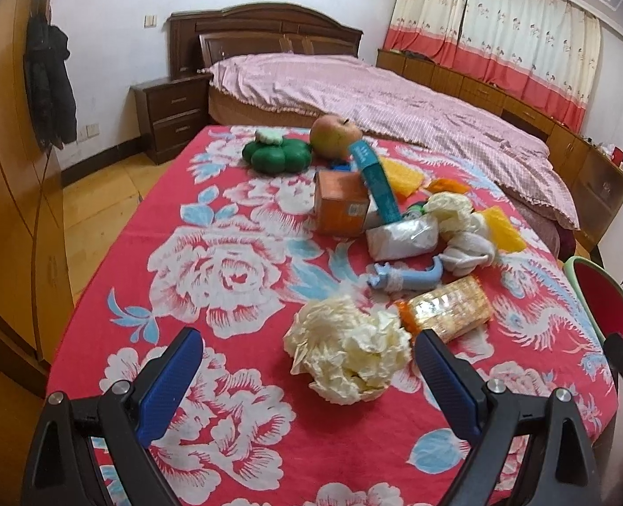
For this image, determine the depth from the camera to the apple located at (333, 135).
approximately 0.336 m
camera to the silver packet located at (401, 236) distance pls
approximately 0.224 m
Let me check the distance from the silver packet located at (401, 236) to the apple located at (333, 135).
approximately 0.187 m
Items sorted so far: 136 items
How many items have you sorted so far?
136 items
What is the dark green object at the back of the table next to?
It is next to the apple.
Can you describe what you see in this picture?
Two gripper fingers reach over a table with a red floral cloth, where an apple, crumpled paper, packets and other small items are gathered, with a bed and wooden furniture behind.
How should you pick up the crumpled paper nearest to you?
Close your fingers on it gently so that it isn't crushed or torn.
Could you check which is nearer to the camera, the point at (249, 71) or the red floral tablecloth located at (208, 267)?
the red floral tablecloth located at (208, 267)
